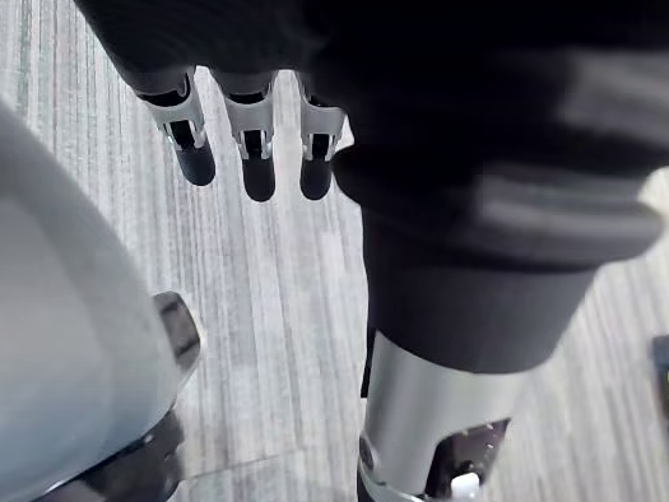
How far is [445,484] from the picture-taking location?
8.9 centimetres

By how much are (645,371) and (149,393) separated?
109.0 centimetres

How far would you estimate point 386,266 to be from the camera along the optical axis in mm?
70

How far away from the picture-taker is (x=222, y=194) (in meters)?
0.458

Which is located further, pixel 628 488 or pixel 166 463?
pixel 628 488

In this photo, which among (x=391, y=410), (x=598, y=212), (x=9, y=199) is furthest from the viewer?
(x=9, y=199)

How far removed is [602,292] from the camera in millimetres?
868

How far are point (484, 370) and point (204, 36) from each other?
0.265 ft

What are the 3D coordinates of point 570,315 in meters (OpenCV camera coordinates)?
(0.045, 0.012, 0.074)

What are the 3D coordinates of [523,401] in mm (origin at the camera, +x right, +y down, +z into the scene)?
(336, 269, 695)

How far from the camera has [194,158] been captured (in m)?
0.152

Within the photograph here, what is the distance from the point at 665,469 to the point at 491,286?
3.839 feet

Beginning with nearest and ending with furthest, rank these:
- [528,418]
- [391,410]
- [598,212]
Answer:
1. [598,212]
2. [391,410]
3. [528,418]

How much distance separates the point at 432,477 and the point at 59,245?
140 mm

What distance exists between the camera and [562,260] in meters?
0.061

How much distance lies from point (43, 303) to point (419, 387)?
0.407 ft

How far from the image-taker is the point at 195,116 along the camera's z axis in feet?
0.447

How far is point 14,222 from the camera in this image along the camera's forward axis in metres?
0.127

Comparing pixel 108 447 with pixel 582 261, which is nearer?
pixel 582 261

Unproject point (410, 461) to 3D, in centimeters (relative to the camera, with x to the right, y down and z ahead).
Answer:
(1.7, 4.7, 8.7)

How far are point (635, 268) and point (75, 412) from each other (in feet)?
3.812

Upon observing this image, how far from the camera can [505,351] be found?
7.1 centimetres
